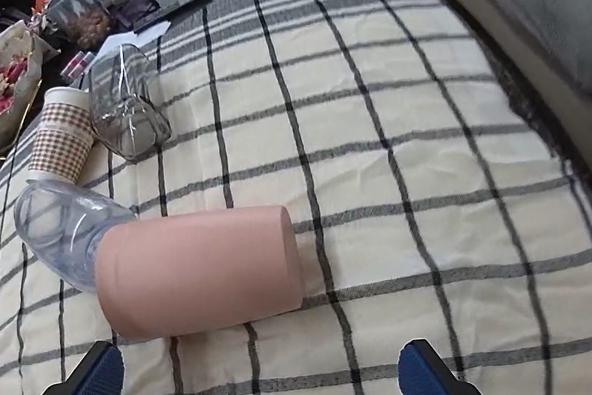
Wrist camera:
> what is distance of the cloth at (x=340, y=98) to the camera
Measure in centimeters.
Approximately 26.6 centimeters.
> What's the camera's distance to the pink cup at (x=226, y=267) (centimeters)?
Approximately 18.0 centimeters.
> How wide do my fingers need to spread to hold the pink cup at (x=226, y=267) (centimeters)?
Approximately 6.4 centimeters.
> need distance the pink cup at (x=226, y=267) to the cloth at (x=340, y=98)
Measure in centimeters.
Approximately 16.8 centimeters.
